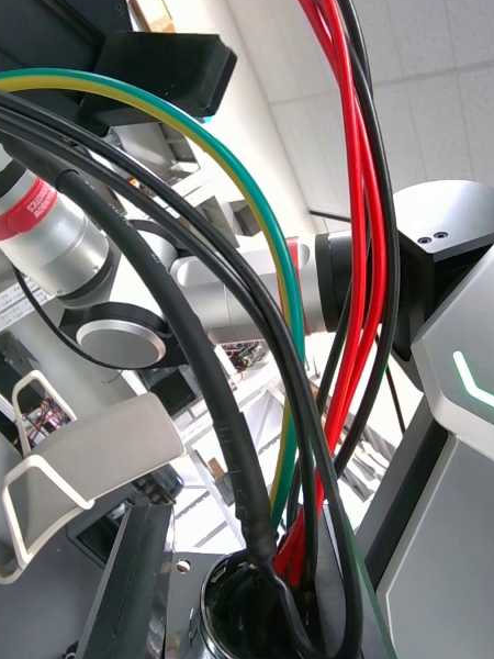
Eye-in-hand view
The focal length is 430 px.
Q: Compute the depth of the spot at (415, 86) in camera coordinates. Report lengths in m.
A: 1.93 m
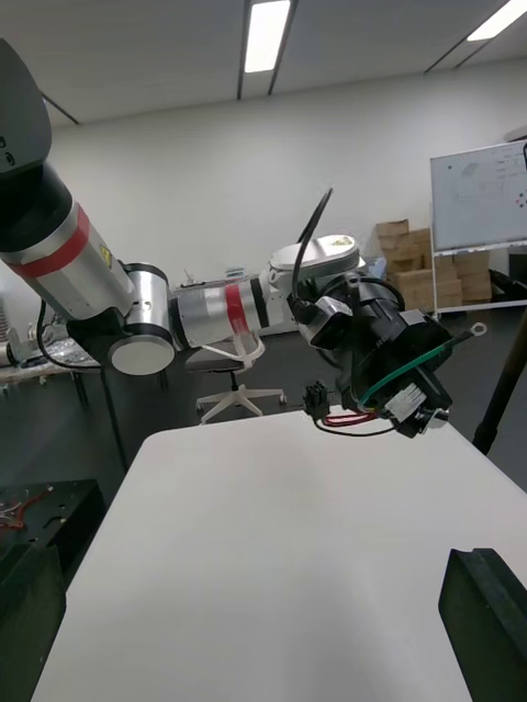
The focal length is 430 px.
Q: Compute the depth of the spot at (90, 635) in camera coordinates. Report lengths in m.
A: 0.54 m
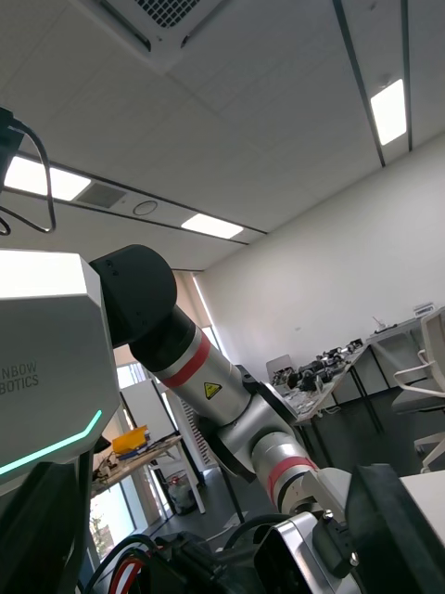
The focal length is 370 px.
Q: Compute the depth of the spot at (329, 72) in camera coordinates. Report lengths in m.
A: 2.45 m
